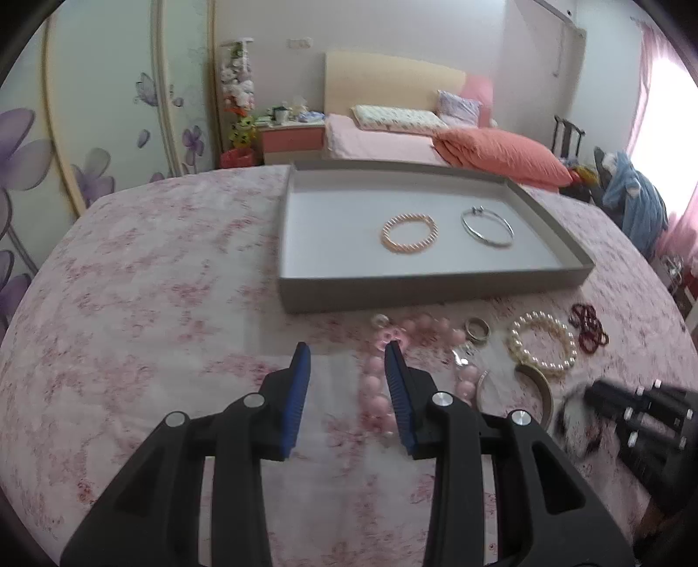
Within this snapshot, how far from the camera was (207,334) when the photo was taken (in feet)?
0.547

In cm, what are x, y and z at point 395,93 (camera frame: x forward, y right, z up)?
(171.6, 38.1, 152.5)

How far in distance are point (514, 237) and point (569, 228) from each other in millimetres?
175

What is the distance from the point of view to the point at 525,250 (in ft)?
0.856

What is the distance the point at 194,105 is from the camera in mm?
1256

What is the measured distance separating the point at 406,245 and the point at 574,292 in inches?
8.07

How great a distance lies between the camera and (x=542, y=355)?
6.58 inches

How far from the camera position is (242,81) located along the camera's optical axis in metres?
1.398

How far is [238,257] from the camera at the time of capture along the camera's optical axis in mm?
223

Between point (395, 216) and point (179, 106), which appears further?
point (179, 106)

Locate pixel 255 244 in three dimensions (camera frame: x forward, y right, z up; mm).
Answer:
(236, -86, 37)

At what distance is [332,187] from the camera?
0.312 meters

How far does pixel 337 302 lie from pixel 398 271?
0.220 feet

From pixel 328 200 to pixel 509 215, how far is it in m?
0.246

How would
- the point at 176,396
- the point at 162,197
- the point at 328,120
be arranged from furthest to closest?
the point at 328,120, the point at 162,197, the point at 176,396

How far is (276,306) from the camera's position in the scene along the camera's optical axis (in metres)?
0.189

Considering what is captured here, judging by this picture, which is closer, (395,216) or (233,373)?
(233,373)

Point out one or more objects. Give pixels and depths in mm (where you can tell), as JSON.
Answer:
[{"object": "silver bangle", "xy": [487, 227]}, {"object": "tray", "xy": [436, 279], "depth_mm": 174}, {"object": "peach bangle", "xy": [409, 232]}]
